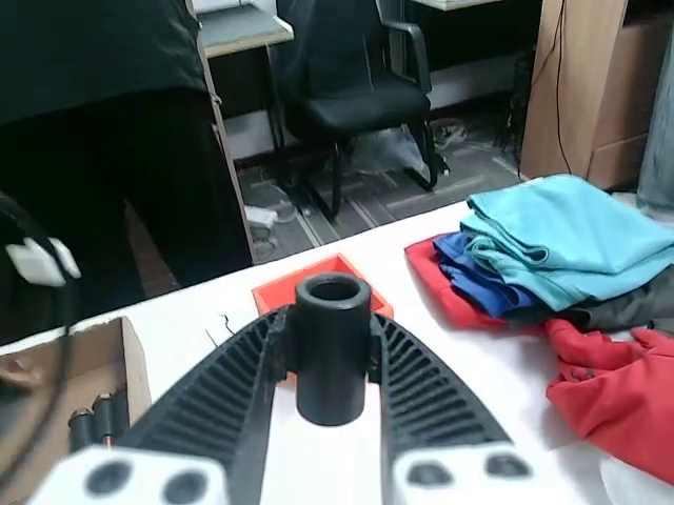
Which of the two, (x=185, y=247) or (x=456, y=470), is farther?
(x=185, y=247)

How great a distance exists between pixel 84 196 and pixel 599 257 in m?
0.791

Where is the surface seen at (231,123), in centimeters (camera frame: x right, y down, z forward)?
(-45.5, -50.9, 187.4)

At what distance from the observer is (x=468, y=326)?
0.445 meters

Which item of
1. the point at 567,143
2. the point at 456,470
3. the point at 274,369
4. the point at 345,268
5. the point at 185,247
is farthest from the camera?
the point at 567,143

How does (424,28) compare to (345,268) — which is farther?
(424,28)

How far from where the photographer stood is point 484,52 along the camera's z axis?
81.25 inches

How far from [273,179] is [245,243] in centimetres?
100.7

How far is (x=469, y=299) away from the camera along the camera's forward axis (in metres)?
0.454

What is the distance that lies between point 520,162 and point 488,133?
350 millimetres

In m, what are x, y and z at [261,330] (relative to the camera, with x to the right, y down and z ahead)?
(-0.023, 0.021, 0.126)

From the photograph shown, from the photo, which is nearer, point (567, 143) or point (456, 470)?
point (456, 470)

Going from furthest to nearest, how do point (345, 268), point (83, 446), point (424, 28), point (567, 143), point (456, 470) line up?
point (424, 28)
point (567, 143)
point (345, 268)
point (83, 446)
point (456, 470)

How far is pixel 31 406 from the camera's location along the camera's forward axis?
43.2cm

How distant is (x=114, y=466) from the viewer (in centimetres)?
7.5

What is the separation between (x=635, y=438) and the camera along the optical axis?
1.001 feet

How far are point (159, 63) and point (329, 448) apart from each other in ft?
2.058

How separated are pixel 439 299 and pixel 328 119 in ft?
4.005

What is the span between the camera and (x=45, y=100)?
65.6cm

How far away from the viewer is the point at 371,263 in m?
0.542

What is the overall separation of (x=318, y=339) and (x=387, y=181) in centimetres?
180.1

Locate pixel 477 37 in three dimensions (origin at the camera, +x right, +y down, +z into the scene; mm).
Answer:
(555, -911, 2014)

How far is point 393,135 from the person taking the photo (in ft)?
6.872
